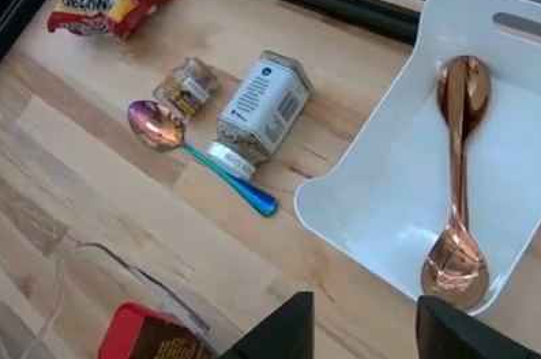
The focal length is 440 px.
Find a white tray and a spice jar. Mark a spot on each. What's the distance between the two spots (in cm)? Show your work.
White tray: pixel (372, 207), depth ≈ 35.5 cm
Spice jar: pixel (273, 94), depth ≈ 37.1 cm
Offset in the image plane ≈ 12.6 cm
Depth offset = 37.1 - 35.5 = 1.6 cm
Distance = √(offset in the image plane² + depth offset²) = √(12.6² + 1.6²) = 12.7 cm
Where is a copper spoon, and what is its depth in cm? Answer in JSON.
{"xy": [454, 278], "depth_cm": 26.5}
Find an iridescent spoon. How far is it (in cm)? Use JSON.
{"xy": [160, 131], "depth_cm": 42.9}
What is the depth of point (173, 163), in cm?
44.1
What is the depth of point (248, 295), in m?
0.373
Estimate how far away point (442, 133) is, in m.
0.353
